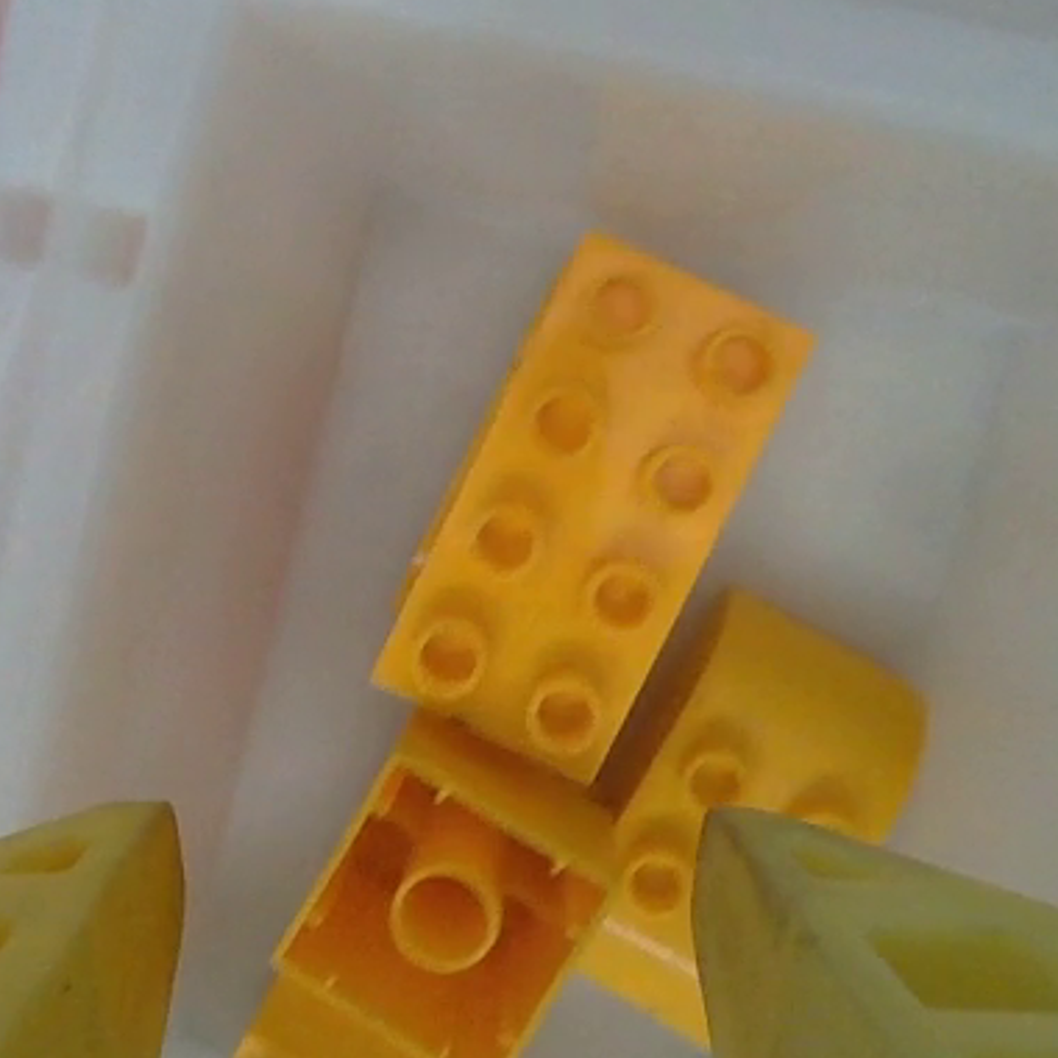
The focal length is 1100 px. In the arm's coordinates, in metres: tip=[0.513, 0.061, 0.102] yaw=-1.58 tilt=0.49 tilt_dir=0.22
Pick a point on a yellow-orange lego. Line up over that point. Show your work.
Yellow-orange lego: pixel (555, 566)
Where the gripper would land: (477, 741)
Offset right in the picture ≈ 0.009 m
Offset up in the picture ≈ 0.021 m
Picture right, in the arm's axes = (cos(yaw), sin(yaw)) = (cos(-1.58), sin(-1.58)) = (-0.009, -1.000)
Picture up, in the arm's axes = (-sin(yaw), cos(yaw)) = (1.000, -0.009)
Move = offset right × picture right + offset up × picture up = 0.009 × (-0.009, -1.000) + 0.021 × (1.000, -0.009) = (0.021, -0.009) m
Target = tip + move = (0.513, 0.061) + (0.021, -0.009) = (0.534, 0.052) m
Length of the move = √(0.021² + (-0.009)²) = 0.023 m
Lined up to begin with (within 0.02 m)? 0.023 ≥ 0.02, so no
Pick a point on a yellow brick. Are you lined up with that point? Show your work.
Yellow brick: pixel (792, 725)
Where the gripper would land: (477, 741)
Offset right in the picture ≈ 0.041 m
Offset up in the picture ≈ -0.001 m
Picture right, in the arm's axes = (cos(yaw), sin(yaw)) = (cos(-1.58), sin(-1.58)) = (-0.009, -1.000)
Picture up, in the arm's axes = (-sin(yaw), cos(yaw)) = (1.000, -0.009)
Move = offset right × picture right + offset up × picture up = 0.041 × (-0.009, -1.000) + (-0.001) × (1.000, -0.009) = (-0.001, -0.041) m
Target = tip + move = (0.513, 0.061) + (-0.001, -0.041) = (0.512, 0.020) m
Length of the move = √((-0.001)² + (-0.041)²) = 0.041 m
Lined up (within 0.02 m)? 0.041 ≥ 0.02, so no
